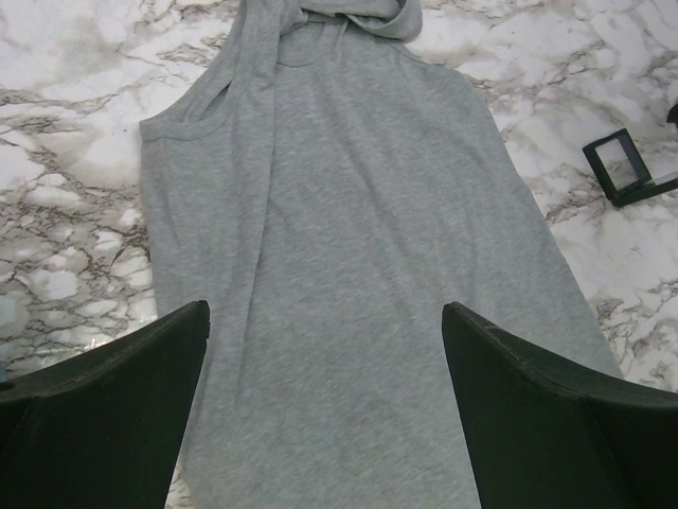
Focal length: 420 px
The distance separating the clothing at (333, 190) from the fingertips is 0.242 metres.
